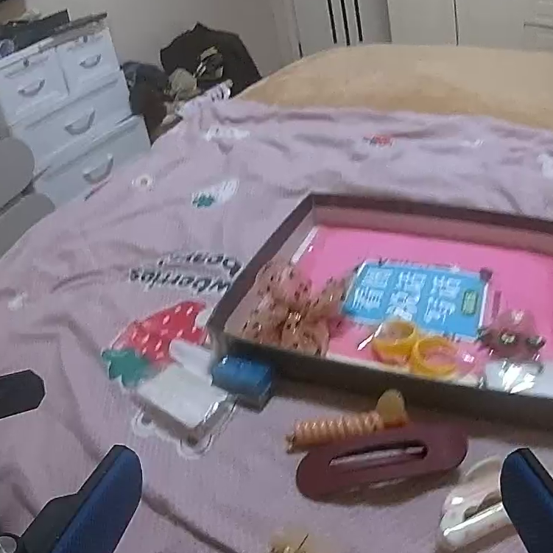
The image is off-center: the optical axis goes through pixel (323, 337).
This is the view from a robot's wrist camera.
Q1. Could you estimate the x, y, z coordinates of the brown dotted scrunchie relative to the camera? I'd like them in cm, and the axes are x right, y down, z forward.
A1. (-2.3, -1.4, 37.3)

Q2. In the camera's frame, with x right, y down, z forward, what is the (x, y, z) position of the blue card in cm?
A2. (8.4, -2.3, 39.0)

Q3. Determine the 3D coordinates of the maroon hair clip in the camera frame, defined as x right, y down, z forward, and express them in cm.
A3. (3.7, 8.0, 26.9)

